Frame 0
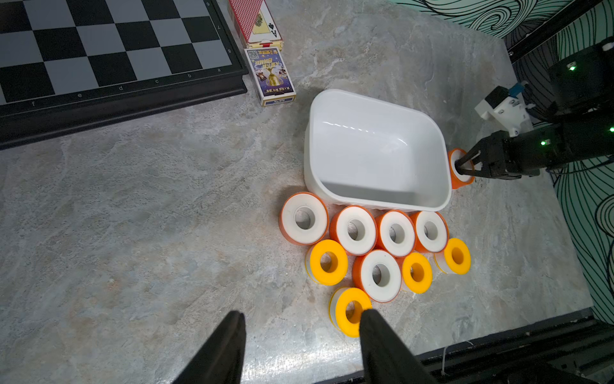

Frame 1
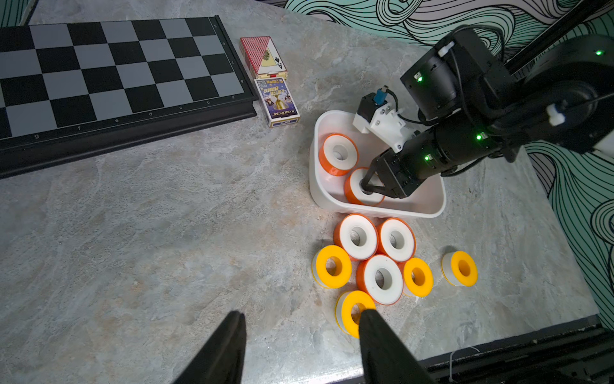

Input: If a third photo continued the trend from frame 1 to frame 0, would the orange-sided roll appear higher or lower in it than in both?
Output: Lower
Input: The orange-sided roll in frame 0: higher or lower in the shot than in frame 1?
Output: Lower
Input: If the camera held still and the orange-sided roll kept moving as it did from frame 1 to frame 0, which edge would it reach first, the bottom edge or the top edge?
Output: The bottom edge
